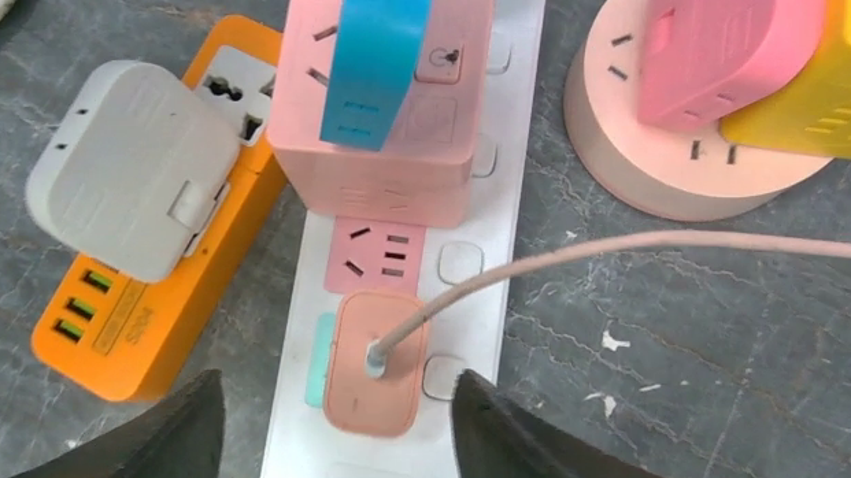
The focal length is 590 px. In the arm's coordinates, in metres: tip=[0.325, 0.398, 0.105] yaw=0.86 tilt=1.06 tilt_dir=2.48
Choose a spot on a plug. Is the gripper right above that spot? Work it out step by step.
Plug: at (369, 404)
Spot straight below the gripper: (344, 385)
Gap right in the image: about 0.007 m
Gap up in the image: about -0.006 m
Image right, in the arm's axes = (cos(yaw), sin(yaw)) = (cos(0.86), sin(0.86)) = (0.652, 0.758)
Image up, in the arm's axes = (-sin(yaw), cos(yaw)) = (-0.758, 0.652)
Move = gap right * image right + gap up * image up = 0.007 * (0.652, 0.758) + (-0.006) * (-0.758, 0.652) = (0.009, 0.001) m
Target = tip + move = (0.325, 0.398) + (0.009, 0.001) = (0.334, 0.399) m
Length of the move = sqrt(0.009^2 + 0.001^2) = 0.009 m
Lined up (within 0.02 m)? 0.009 < 0.02, so yes
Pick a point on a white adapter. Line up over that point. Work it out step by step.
White adapter: at (134, 165)
Spot straight below the gripper: (344, 385)
Gap right in the image: about -0.069 m
Gap up in the image: about 0.073 m
Image right, in the arm's axes = (cos(yaw), sin(yaw)) = (cos(0.86), sin(0.86)) = (0.652, 0.758)
Image up, in the arm's axes = (-sin(yaw), cos(yaw)) = (-0.758, 0.652)
Move = gap right * image right + gap up * image up = -0.069 * (0.652, 0.758) + 0.073 * (-0.758, 0.652) = (-0.100, -0.005) m
Target = tip + move = (0.325, 0.398) + (-0.100, -0.005) = (0.225, 0.393) m
Length of the move = sqrt((-0.100)^2 + (-0.005)^2) = 0.100 m
Already lined up (within 0.02 m)? 0.100 >= 0.02, so no
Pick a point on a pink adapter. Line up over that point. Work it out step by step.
Pink adapter: at (732, 39)
Spot straight below the gripper: (344, 385)
Gap right in the image: about 0.115 m
Gap up in the image: about 0.101 m
Image right, in the arm's axes = (cos(yaw), sin(yaw)) = (cos(0.86), sin(0.86)) = (0.652, 0.758)
Image up, in the arm's axes = (-sin(yaw), cos(yaw)) = (-0.758, 0.652)
Move = gap right * image right + gap up * image up = 0.115 * (0.652, 0.758) + 0.101 * (-0.758, 0.652) = (-0.002, 0.153) m
Target = tip + move = (0.325, 0.398) + (-0.002, 0.153) = (0.323, 0.551) m
Length of the move = sqrt((-0.002)^2 + 0.153^2) = 0.153 m
Already lined up (within 0.02 m)? 0.153 >= 0.02, so no
